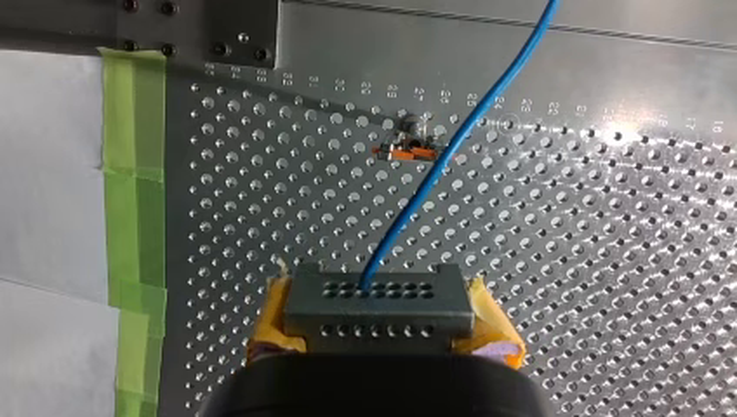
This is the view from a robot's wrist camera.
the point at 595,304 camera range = 427 millimetres
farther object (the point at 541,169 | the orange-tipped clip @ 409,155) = the point at 541,169
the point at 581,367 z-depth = 445 millimetres
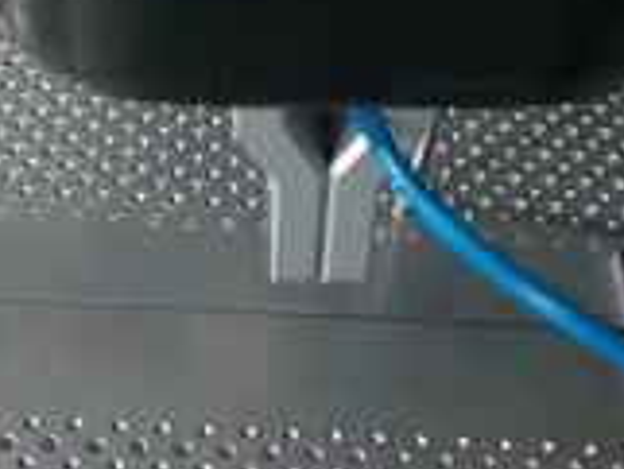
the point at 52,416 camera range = 538 millimetres
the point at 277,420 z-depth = 554 millimetres
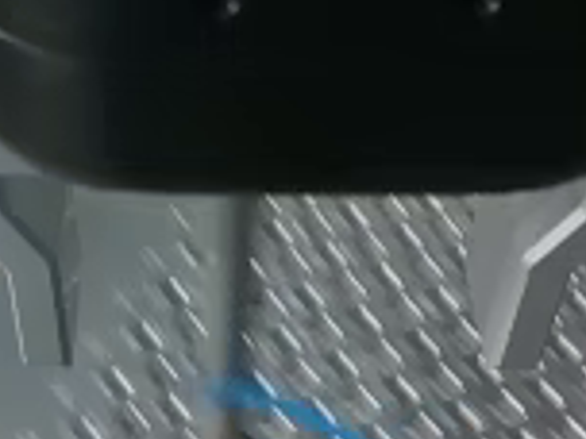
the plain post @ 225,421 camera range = 281 millimetres
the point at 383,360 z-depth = 377 millimetres
